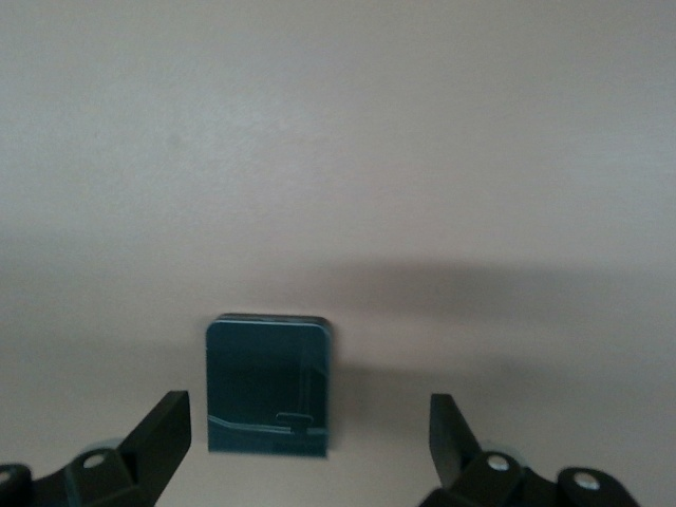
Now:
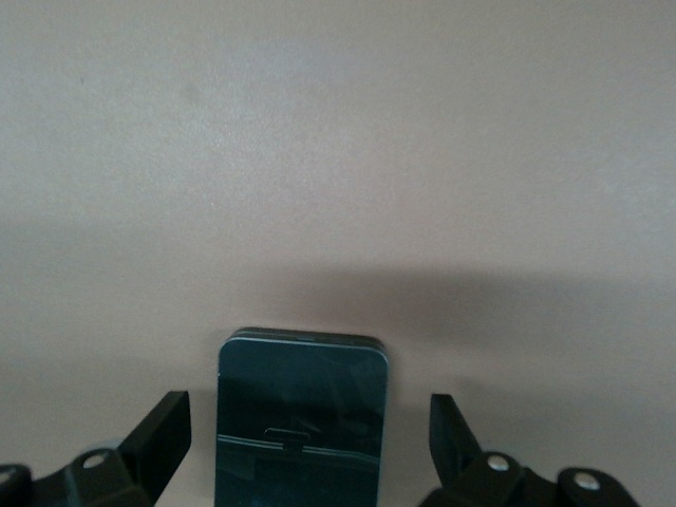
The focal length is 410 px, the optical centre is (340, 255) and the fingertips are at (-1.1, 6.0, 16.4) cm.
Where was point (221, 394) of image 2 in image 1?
[209, 363]
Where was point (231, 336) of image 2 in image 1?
[216, 319]
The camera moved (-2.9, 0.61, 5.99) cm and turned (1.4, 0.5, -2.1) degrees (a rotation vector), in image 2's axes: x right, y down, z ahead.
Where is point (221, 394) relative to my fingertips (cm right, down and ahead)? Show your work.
Same point in image 1: (209, 363)
Lens distortion: small
Without the rotation = (209, 363) rotated by (-1.4, -0.5, 2.1) degrees = (200, 369)
Shift in y = 369 - 394 = -25 px
Pixels from centre = 369 - 255 = 114 px
Depth = (focal length * move down - pixels from centre * move ahead) / shift = (410 * 0.61 - 114 * 5.99) / (-25) = (250.1 - 682.86) / (-25) = -432.76 / (-25) = 17.3 cm
Right of the camera = (x - centre x) * depth / focal length = (221 - 340) * 17.3 / 410 = -5.0 cm
Down from the camera = (y - centre y) * depth / focal length = (394 - 255) * 17.3 / 410 = 5.9 cm
From the fingertips = (right, down, depth) - fingertips = (-5.0, 5.9, 17.3) - (-1.1, 6.0, 16.4) = (-3.9, -0.1, 0.9) cm
Would the fingertips close on that exact spot? maybe
